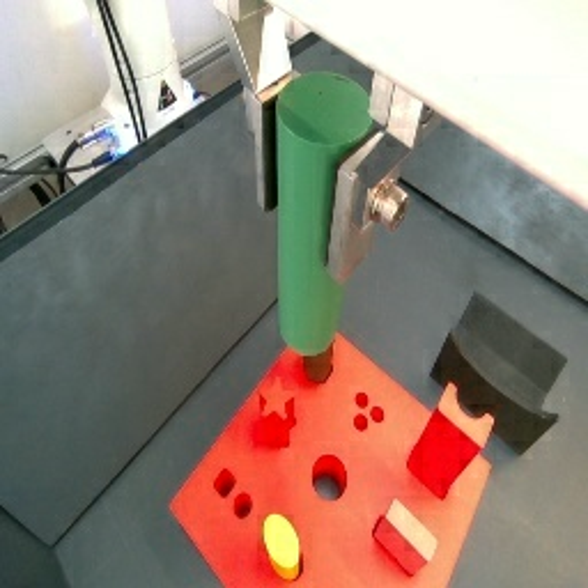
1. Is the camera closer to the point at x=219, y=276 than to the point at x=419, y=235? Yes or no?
Yes
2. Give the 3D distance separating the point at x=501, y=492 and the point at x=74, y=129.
Around 85.7 centimetres
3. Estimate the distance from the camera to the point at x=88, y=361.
Around 38.5 centimetres
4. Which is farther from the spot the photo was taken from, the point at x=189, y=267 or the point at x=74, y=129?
The point at x=74, y=129
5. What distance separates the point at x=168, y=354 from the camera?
Around 43.5 centimetres
